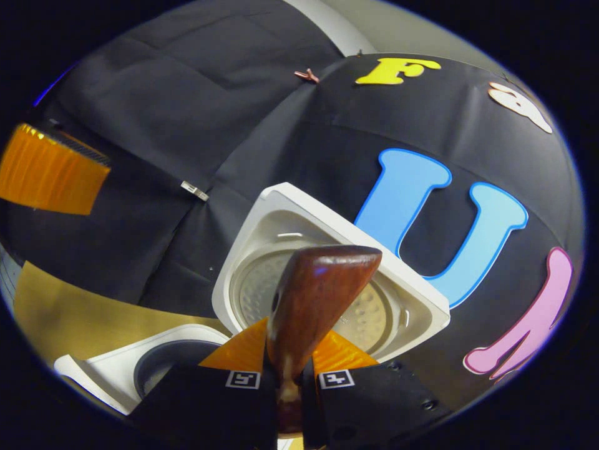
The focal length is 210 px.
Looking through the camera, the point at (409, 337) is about 14.2 centimetres away.
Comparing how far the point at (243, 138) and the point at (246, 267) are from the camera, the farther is the point at (243, 138).
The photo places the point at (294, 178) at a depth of 54.3 centimetres.
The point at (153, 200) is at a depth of 45.6 centimetres.
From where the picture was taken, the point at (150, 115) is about 34.2 centimetres away.
